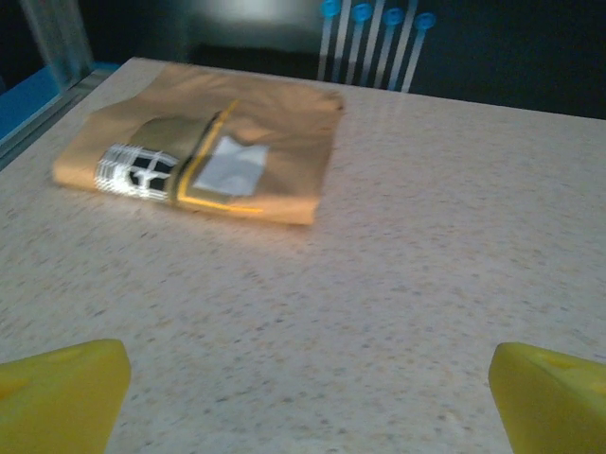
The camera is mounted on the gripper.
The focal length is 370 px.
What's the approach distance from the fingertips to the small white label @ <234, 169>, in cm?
About 20.1 centimeters
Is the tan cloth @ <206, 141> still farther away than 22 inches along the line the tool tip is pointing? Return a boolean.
False
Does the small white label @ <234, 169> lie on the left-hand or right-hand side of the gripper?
Left
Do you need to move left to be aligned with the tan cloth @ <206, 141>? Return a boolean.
True
